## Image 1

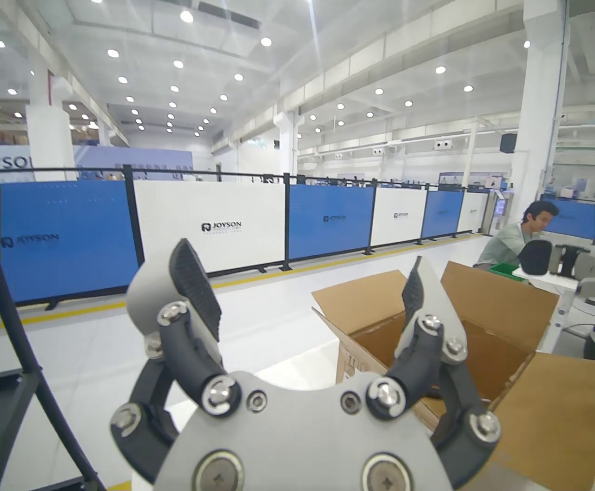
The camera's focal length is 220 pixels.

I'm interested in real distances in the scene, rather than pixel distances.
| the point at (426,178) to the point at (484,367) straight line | 7.6 m |
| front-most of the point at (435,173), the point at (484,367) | the point at (484,367) |
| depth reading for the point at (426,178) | 6.9 m |
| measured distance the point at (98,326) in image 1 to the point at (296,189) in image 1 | 2.2 m |
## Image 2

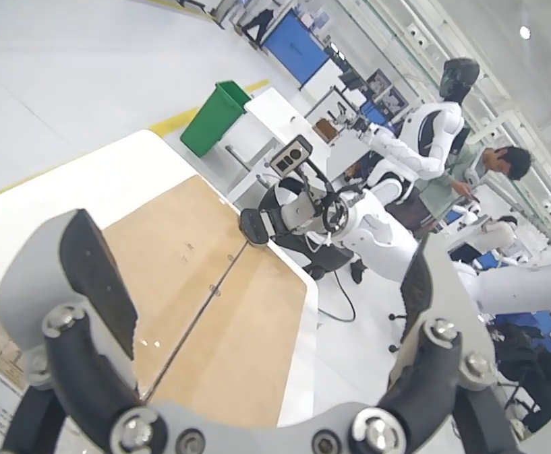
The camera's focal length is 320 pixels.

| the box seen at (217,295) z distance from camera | 0.3 m |
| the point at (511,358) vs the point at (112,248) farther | the point at (511,358) |
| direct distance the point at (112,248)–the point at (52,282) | 0.2 m |
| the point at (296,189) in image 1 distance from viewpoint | 2.6 m |
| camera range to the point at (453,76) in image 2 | 1.8 m |
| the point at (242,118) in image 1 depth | 7.2 m |
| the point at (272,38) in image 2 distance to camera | 5.5 m |
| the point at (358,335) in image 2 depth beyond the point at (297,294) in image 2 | 2.0 m |
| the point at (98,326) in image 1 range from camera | 1.6 m |
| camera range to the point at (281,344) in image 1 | 1.5 m |
